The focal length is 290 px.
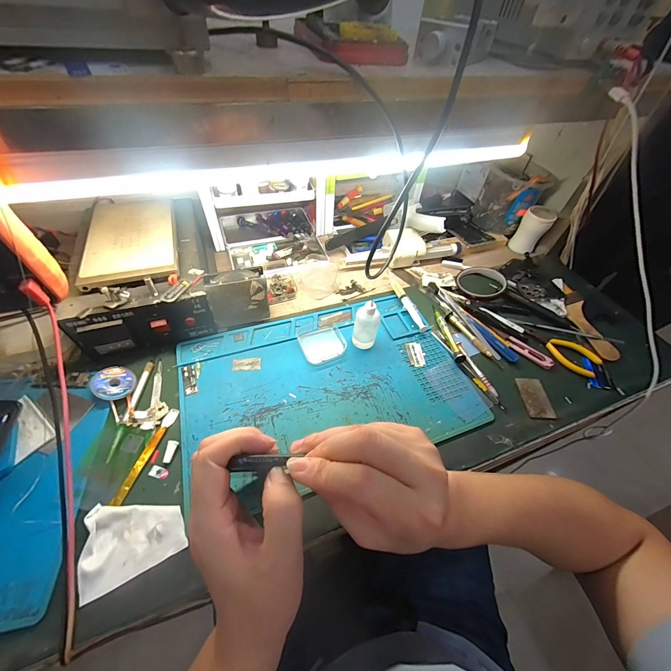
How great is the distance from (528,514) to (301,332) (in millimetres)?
333

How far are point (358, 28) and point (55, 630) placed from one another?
0.609 metres

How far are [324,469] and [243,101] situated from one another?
29.8cm

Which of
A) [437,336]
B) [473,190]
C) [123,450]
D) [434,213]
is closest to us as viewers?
[123,450]

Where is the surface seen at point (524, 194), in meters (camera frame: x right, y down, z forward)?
(0.362, -0.270, 0.563)

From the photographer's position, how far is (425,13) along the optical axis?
0.357 meters

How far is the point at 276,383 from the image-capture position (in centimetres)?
39.7

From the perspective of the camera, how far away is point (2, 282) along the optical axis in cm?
25.1

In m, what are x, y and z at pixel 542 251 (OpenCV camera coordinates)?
(0.436, -0.177, 0.621)

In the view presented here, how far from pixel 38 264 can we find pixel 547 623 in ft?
4.186

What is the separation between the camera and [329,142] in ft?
0.975

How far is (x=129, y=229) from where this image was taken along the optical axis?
16.60 inches

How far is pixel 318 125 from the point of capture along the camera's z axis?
28.2 cm

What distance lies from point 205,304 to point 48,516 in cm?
26.2

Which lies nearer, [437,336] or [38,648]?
[38,648]

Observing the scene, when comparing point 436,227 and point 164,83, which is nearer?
point 164,83

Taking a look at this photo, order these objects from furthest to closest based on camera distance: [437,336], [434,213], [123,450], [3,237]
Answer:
[434,213] > [437,336] > [123,450] > [3,237]

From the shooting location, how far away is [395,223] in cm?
58.7

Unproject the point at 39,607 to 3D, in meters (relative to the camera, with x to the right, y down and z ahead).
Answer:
(-0.251, 0.231, 0.249)

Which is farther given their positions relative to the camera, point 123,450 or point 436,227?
point 436,227

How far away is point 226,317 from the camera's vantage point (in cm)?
43.2

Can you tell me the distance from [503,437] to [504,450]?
15 millimetres

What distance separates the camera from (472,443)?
36.6 centimetres
